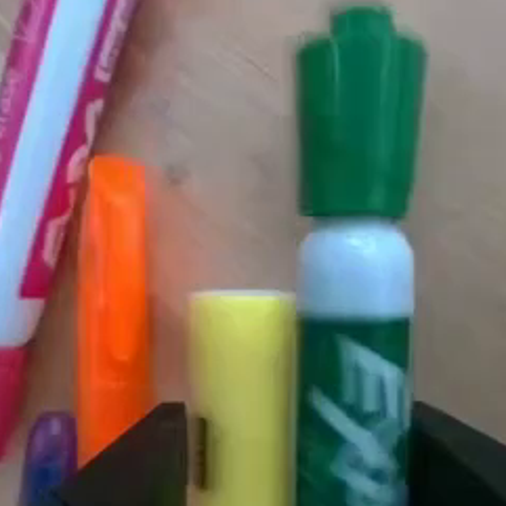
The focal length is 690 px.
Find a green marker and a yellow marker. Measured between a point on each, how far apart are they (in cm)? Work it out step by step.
Green marker: at (353, 347), depth ≈ 8.9 cm
Yellow marker: at (240, 486), depth ≈ 9.7 cm
Gap across the image ≈ 2.5 cm
Depth gap = 9.7 - 8.9 = 0.8 cm
Total distance = sqrt(gap across the image^2 + depth gap^2) = sqrt(2.5^2 + 0.8^2) = 2.6 cm
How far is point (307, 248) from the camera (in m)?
0.092
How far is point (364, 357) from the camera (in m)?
0.089
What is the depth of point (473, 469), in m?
0.083
